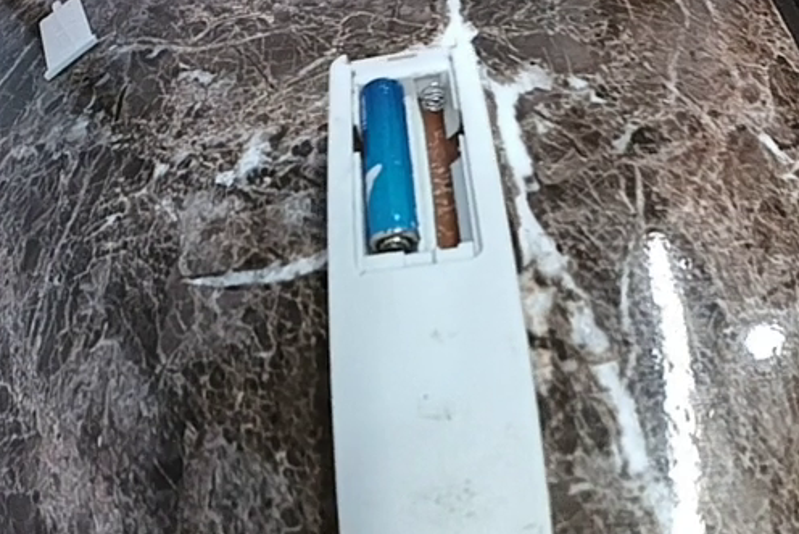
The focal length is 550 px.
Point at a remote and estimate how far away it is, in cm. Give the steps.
Location: (442, 418)
Edge pixels: (330, 392), (531, 372)
Apparent size = √((531 - 330)² + (392 - 372)²) = 202 px
Actual size ≈ 3.5 cm
Depth = focal length × actual size / apparent size = 550 × 3.5 / 202 = 9.5 cm
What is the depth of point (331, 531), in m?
0.107
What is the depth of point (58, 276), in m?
0.139
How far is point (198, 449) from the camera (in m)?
0.116
